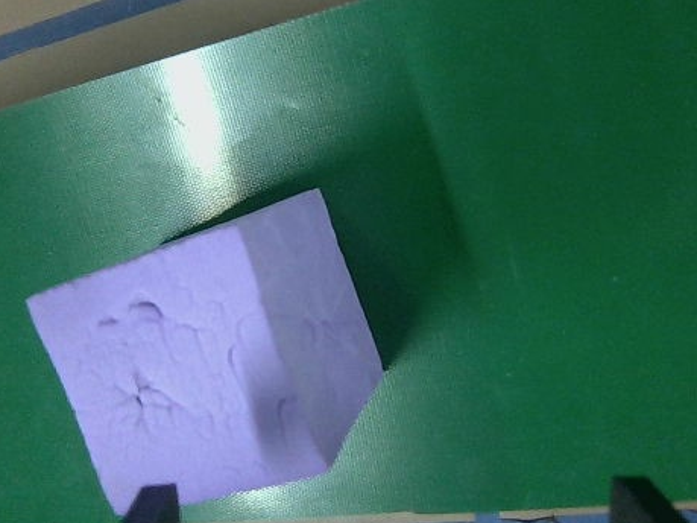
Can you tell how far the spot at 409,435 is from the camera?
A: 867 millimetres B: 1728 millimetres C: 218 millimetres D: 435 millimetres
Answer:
C: 218 millimetres
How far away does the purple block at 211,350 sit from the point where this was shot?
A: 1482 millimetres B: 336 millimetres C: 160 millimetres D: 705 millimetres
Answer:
C: 160 millimetres
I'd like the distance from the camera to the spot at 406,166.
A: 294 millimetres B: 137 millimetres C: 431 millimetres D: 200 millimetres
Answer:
D: 200 millimetres
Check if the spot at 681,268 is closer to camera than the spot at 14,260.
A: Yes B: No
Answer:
A: Yes
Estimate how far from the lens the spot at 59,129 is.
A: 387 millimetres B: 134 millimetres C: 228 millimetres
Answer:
C: 228 millimetres
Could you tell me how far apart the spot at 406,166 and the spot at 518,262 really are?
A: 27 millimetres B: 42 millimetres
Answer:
B: 42 millimetres
